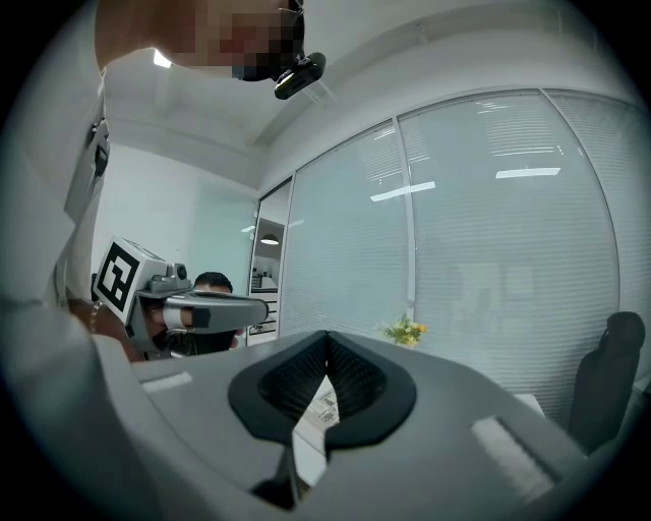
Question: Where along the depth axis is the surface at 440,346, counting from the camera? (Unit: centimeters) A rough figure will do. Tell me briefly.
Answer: The surface at 440,346 sits about 52 centimeters away.

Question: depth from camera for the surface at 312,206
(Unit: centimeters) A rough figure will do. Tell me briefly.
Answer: That's 128 centimeters.

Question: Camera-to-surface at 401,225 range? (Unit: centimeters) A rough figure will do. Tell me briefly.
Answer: 76 centimeters.

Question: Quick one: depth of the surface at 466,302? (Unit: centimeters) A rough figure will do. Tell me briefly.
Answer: The depth is 50 centimeters.

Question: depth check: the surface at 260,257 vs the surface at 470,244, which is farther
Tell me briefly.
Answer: The surface at 260,257 is further away.

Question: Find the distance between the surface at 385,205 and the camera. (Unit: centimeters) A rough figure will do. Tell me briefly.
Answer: The depth is 84 centimeters.

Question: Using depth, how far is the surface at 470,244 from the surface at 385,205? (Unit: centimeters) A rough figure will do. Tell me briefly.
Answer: Just about 49 centimeters.

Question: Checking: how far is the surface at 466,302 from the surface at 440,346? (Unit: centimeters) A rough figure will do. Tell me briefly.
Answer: My estimate is 22 centimeters.

